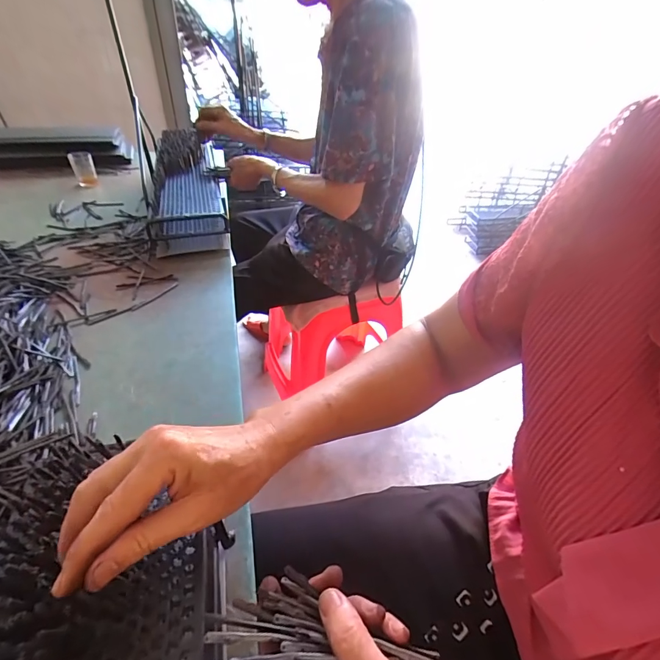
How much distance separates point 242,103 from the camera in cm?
249.7

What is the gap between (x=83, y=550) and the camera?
19.6 centimetres

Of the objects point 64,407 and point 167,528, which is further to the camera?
point 64,407

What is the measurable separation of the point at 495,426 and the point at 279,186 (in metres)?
0.916

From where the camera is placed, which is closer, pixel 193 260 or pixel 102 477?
pixel 102 477

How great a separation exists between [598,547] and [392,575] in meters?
0.212

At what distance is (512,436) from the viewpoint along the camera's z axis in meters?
1.125

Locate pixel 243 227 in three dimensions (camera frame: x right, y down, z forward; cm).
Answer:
(-27.8, -32.7, 120.7)

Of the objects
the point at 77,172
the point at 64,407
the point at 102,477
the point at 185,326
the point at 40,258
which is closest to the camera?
the point at 102,477

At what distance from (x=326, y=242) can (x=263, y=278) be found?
0.170 meters

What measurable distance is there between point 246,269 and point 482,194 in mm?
2098

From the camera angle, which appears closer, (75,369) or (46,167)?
(75,369)

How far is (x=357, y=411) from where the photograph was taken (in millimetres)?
325

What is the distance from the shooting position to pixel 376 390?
33.2 centimetres

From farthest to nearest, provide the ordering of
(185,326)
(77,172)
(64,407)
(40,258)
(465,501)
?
(77,172), (40,258), (185,326), (64,407), (465,501)

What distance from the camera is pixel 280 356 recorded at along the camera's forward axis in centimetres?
143.4

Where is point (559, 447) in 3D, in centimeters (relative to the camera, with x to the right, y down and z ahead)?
(14.3, 7.3, 23.5)

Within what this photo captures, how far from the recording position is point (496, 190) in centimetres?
245.3

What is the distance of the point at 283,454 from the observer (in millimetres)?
268

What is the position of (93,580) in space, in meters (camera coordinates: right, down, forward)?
(-0.124, 0.132, 0.199)

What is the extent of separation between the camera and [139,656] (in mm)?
224

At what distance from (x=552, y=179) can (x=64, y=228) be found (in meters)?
2.414

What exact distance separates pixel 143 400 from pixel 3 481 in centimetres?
15.1
